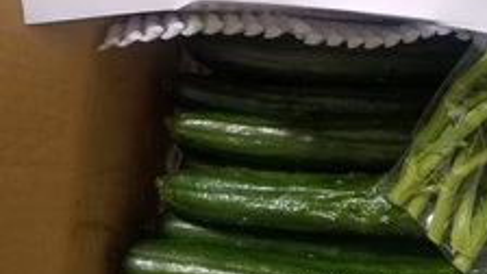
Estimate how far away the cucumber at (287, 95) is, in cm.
36.2
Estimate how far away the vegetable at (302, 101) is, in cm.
36.2
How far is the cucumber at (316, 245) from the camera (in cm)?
33.7
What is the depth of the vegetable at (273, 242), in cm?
33.7
